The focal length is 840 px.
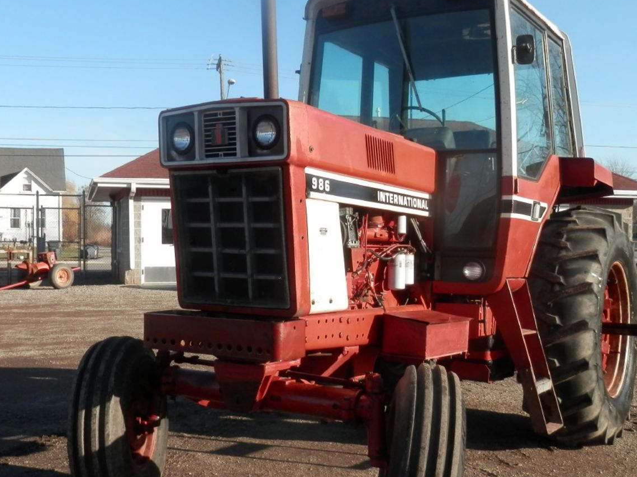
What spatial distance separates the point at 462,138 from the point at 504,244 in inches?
27.7

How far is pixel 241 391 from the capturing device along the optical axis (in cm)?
381

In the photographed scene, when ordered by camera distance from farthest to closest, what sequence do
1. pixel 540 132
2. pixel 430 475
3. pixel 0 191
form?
pixel 0 191 → pixel 540 132 → pixel 430 475

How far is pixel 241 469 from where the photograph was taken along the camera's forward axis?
5039 millimetres

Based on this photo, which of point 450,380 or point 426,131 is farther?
point 426,131

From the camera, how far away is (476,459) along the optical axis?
5.25 m

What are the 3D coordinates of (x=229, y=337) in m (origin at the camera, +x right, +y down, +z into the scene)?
(-0.40, 0.45, 3.80)

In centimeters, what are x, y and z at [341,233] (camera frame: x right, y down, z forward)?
(11, -2, 413)

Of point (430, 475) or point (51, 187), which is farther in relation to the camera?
point (51, 187)

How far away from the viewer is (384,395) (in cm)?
371

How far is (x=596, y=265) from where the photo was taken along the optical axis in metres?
5.30

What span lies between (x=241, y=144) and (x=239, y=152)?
1.4 inches

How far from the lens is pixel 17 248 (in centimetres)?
2343

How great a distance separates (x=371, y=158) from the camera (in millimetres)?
4225

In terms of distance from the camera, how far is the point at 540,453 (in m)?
5.44

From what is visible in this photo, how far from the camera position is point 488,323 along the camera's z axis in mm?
5029

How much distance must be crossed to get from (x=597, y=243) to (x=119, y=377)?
3136 mm

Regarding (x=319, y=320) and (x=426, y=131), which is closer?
(x=319, y=320)

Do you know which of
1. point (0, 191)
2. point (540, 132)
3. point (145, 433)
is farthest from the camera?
point (0, 191)

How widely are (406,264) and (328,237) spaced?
0.73 meters

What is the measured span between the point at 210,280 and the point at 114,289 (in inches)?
691

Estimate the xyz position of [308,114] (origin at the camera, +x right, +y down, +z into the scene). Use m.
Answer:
(-0.05, -0.56, 3.79)

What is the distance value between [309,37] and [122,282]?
19.1 metres
